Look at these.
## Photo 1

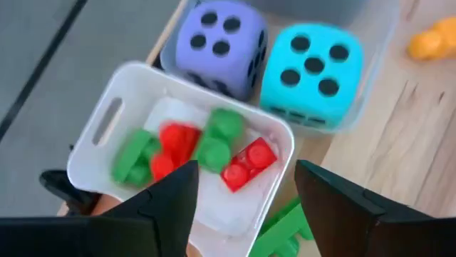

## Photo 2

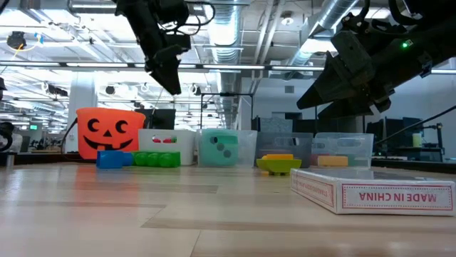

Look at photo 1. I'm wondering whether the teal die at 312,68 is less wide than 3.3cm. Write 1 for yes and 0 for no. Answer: 0
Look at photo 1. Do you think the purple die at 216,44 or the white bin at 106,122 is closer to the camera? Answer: purple die
